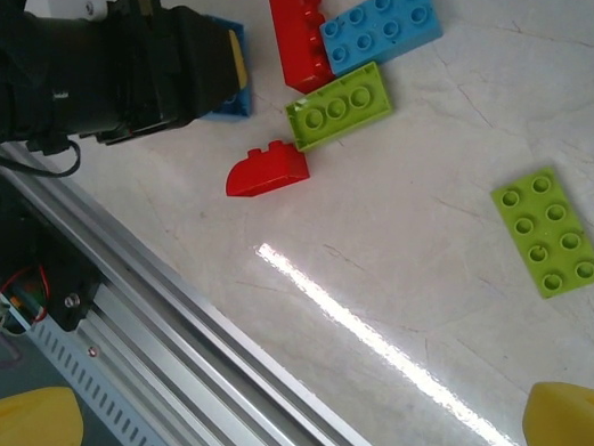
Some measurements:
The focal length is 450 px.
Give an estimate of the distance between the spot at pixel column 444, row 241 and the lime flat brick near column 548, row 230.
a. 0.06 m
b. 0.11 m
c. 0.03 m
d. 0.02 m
a. 0.06 m

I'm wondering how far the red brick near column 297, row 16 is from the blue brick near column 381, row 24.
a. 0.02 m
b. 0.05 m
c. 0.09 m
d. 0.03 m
b. 0.05 m

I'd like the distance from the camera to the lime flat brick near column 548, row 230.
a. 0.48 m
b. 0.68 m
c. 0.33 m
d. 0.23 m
d. 0.23 m

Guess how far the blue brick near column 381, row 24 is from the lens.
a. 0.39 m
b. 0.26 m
b. 0.26 m

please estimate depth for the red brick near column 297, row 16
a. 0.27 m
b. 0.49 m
a. 0.27 m

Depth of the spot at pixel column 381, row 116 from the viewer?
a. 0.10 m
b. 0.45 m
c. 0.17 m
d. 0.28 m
d. 0.28 m

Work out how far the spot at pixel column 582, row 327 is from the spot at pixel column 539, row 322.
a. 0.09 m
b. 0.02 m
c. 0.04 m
b. 0.02 m

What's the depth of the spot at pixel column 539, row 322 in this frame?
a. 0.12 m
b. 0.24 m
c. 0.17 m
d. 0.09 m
b. 0.24 m

